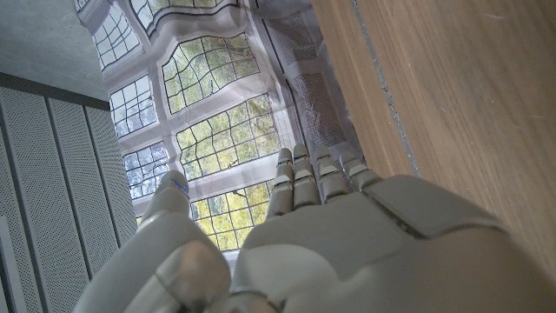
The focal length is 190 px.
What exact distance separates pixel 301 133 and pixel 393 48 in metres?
0.309

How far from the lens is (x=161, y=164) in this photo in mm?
692

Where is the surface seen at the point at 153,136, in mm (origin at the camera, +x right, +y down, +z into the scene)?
(-436, -82, 699)

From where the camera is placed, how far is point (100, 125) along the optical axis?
1435mm

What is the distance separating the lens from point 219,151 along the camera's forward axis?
60.7 cm

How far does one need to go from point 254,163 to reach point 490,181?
468 mm

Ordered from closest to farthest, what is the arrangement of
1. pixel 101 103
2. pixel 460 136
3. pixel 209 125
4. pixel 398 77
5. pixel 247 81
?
pixel 460 136, pixel 398 77, pixel 247 81, pixel 209 125, pixel 101 103

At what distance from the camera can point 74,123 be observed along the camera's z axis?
127.6cm

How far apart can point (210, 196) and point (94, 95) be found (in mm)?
1480

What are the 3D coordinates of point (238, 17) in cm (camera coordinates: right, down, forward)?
(-11.7, -43.6, 63.8)

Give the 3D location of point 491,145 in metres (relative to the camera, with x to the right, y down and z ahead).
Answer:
(0.185, -0.013, 0.165)

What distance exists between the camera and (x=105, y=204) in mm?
1304

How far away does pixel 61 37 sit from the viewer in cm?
96.6

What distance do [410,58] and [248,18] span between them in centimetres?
56.9

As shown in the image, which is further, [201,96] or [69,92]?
[69,92]

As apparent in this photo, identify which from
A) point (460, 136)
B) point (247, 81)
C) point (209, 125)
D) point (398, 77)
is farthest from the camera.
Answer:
point (209, 125)

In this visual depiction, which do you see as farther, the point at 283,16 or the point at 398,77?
the point at 283,16

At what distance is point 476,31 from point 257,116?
463mm

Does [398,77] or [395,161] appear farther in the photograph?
[395,161]

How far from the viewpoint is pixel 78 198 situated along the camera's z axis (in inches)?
46.08

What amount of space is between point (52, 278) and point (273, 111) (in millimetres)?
1360

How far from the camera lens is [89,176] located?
4.137ft

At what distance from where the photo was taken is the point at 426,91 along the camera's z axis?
223 mm
